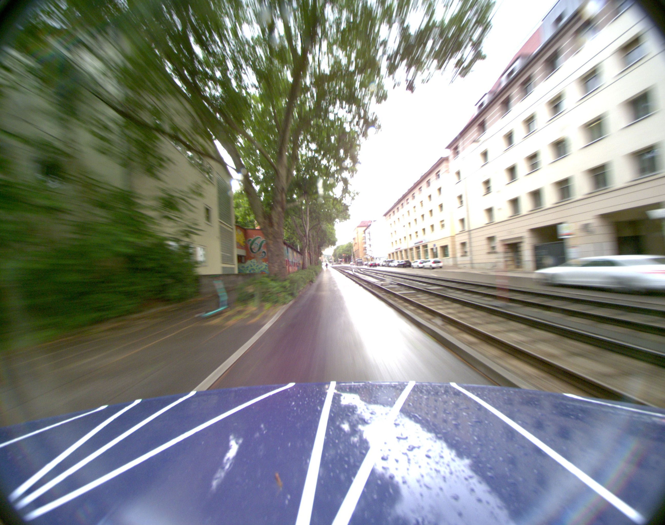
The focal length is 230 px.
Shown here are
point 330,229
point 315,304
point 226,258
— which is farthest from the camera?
point 330,229

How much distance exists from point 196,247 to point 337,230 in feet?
216

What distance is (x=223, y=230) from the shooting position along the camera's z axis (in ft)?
60.1

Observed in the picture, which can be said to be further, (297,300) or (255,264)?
(255,264)

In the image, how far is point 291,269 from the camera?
39.2 meters

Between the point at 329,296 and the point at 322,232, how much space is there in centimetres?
4208

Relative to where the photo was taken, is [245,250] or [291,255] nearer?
[245,250]

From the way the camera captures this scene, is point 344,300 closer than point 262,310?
No

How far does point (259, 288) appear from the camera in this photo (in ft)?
29.8

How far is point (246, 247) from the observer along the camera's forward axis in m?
24.9

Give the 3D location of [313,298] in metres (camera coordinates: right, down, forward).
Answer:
(-1.00, 1.59, 11.21)

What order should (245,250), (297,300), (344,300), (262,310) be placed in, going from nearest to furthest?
(262,310) < (297,300) < (344,300) < (245,250)

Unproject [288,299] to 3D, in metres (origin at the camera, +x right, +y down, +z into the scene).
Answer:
(-1.78, 1.34, 9.13)

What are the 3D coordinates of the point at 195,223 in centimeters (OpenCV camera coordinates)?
(-781, -233, 1321)

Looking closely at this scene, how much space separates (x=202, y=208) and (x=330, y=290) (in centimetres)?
942

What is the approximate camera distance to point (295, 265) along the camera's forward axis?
44.9 metres

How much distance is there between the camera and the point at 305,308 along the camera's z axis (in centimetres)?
889

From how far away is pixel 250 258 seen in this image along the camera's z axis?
2491cm

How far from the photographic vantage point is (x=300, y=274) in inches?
799

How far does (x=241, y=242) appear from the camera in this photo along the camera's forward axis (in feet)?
77.2

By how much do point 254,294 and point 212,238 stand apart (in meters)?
9.40

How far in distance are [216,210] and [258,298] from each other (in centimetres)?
1150

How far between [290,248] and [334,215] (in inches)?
366
